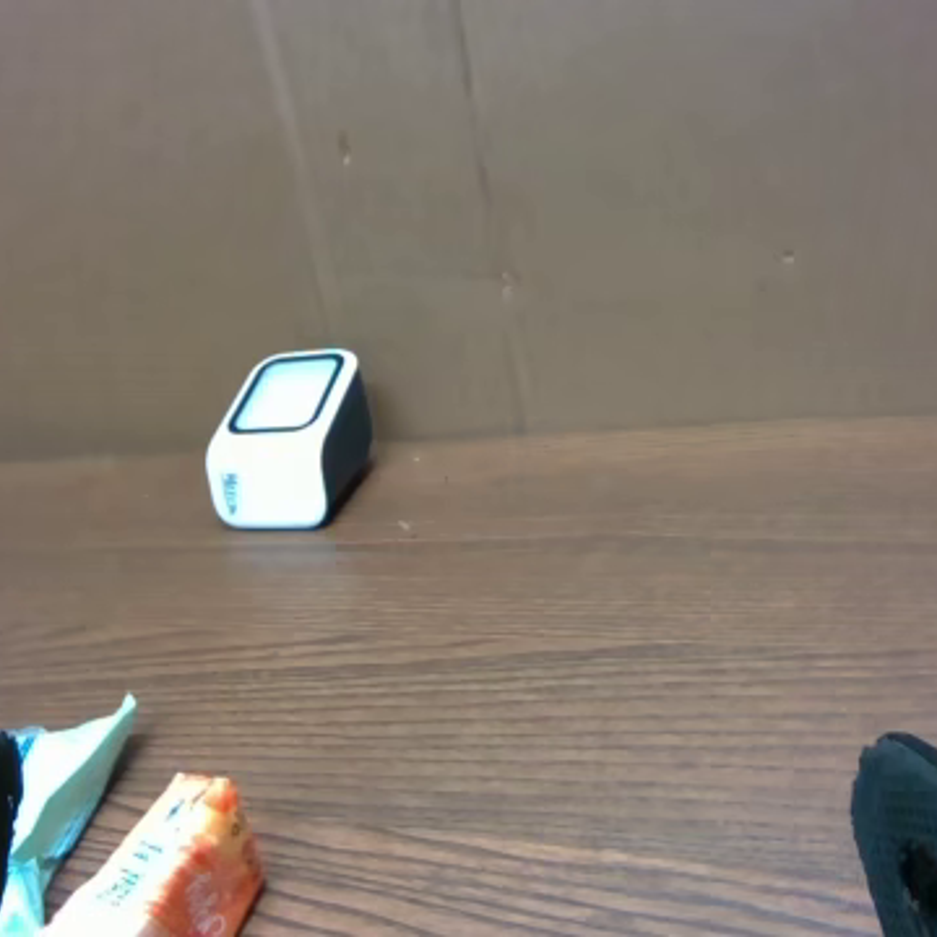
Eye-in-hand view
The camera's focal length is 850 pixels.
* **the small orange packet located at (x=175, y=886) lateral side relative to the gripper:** Left.
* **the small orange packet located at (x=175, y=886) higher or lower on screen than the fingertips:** Lower.
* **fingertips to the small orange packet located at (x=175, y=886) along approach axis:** 11.4 centimeters.
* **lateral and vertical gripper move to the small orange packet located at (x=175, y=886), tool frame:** Left: 8.9 centimeters / down: 16.1 centimeters.
